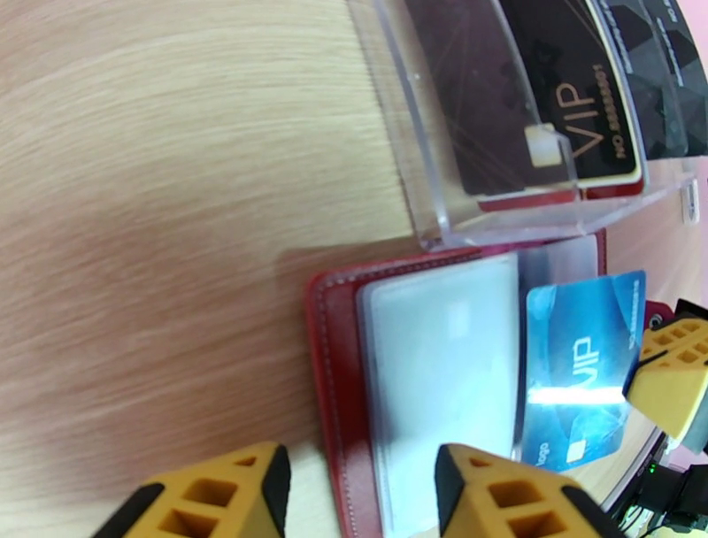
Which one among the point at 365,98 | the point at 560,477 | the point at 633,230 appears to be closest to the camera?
the point at 560,477

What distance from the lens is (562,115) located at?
0.252 ft

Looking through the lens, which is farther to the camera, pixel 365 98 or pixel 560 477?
pixel 365 98

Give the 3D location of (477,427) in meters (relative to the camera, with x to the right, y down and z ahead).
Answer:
(0.041, 0.052, 0.115)

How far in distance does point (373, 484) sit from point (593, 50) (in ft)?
0.45

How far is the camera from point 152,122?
7.3cm

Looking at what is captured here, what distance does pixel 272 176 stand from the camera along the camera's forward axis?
0.09 metres

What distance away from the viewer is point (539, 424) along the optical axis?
0.395ft

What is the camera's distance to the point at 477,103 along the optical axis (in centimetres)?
9.0

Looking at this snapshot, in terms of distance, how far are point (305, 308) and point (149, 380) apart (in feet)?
0.15

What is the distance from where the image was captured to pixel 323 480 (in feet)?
0.34

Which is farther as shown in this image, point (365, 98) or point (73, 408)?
point (365, 98)

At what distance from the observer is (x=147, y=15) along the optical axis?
0.215 ft

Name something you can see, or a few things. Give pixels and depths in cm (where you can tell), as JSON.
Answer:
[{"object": "clear rack", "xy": [416, 177]}, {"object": "blue credit card", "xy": [580, 354], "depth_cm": 11.5}]

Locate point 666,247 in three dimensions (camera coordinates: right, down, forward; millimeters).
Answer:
(274, -26, 238)

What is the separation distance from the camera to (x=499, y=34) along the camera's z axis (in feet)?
0.25

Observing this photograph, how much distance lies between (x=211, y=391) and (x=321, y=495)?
5.2 centimetres
